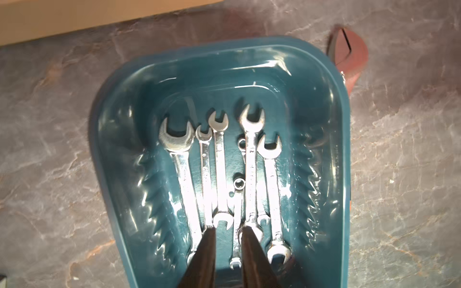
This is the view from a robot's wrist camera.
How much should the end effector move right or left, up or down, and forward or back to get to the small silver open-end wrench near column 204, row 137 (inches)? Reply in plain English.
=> It needs 1.0 inches to the left, 0.7 inches up and 3.4 inches forward.
